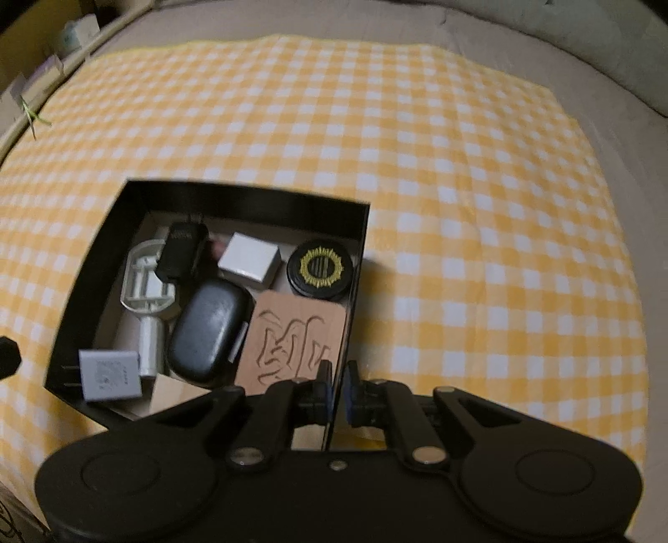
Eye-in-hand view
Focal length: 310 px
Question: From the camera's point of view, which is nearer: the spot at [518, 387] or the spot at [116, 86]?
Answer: The spot at [518, 387].

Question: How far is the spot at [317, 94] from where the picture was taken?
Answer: 341mm.

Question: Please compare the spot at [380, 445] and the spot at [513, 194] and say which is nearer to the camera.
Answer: The spot at [380, 445].

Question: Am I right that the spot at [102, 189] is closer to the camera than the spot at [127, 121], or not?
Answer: Yes.

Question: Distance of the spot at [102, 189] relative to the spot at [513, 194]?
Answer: 471mm.

